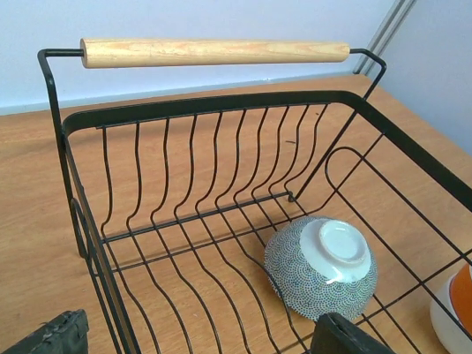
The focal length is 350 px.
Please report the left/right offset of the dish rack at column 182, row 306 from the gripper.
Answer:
0.8 inches to the left.
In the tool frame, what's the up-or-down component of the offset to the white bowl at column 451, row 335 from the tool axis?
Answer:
7.5 inches down.
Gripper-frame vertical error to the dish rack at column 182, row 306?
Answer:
6.2 inches down.
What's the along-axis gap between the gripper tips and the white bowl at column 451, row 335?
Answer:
Around 7.3 inches.
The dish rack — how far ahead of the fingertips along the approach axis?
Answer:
Around 7.3 inches.
